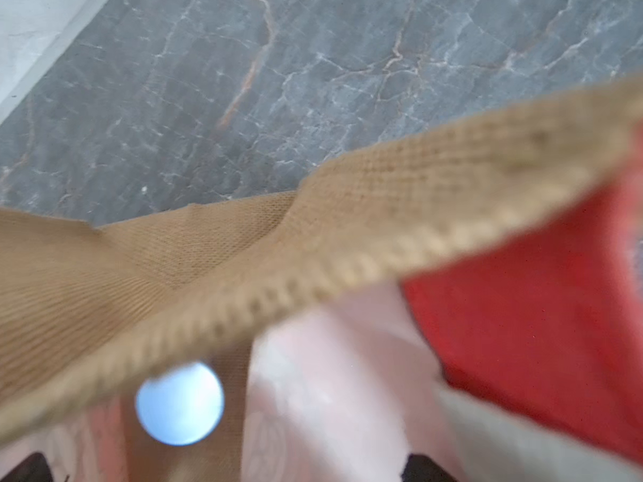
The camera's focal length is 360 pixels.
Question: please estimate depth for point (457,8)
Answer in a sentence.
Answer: The camera depth at point (457,8) is 28.2 centimetres.

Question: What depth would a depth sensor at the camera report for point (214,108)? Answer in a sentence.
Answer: Along the camera's viewing axis, point (214,108) is 28.7 centimetres out.

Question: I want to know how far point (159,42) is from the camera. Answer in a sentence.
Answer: Point (159,42) has a depth from the camera of 29.7 centimetres.

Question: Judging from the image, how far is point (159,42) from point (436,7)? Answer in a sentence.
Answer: Measured point to point, point (159,42) and point (436,7) are 21.5 centimetres apart.

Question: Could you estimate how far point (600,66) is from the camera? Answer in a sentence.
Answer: In this image, the depth of point (600,66) is roughly 27.2 centimetres.

